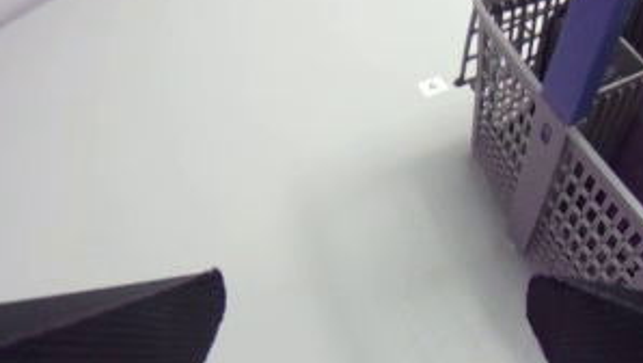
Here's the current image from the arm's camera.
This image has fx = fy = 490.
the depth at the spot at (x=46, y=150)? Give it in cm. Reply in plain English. Along the camera's viewing axis, the spot at (x=46, y=150) is 38.1 cm out.
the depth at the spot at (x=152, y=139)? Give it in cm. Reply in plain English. Along the camera's viewing axis, the spot at (x=152, y=139) is 36.0 cm out.
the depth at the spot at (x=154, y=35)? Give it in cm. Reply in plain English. Along the camera's viewing axis, the spot at (x=154, y=35) is 43.4 cm out.
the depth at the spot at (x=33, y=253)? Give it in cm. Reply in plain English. Along the camera's viewing axis, the spot at (x=33, y=253) is 32.4 cm out.
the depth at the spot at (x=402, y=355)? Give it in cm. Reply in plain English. Along the camera's viewing axis, the spot at (x=402, y=355) is 24.2 cm out.
